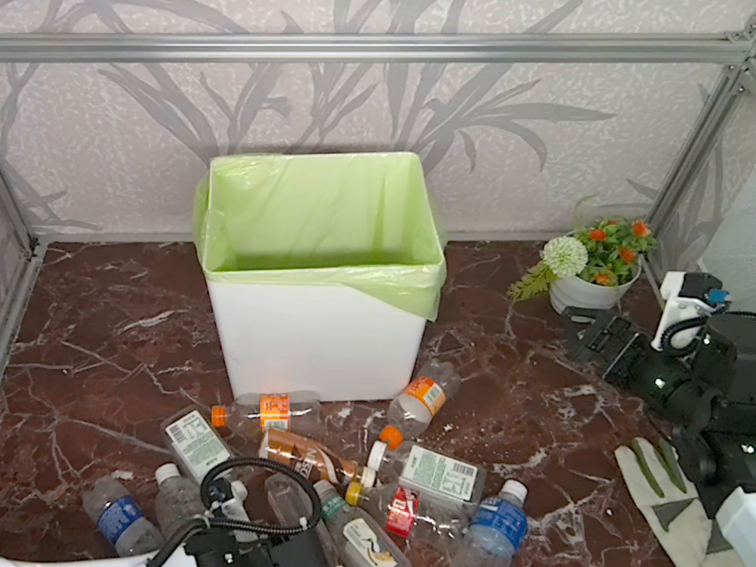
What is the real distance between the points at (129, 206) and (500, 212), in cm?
70.5
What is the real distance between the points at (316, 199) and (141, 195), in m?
0.412
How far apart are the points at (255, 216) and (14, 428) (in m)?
0.485
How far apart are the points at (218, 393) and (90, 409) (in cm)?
19.7
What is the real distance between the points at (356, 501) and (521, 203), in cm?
67.6
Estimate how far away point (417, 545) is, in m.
0.876
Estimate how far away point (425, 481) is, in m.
0.890
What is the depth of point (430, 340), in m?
1.092
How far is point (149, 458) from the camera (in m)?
0.956
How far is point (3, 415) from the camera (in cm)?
100.2
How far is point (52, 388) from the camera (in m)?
1.033
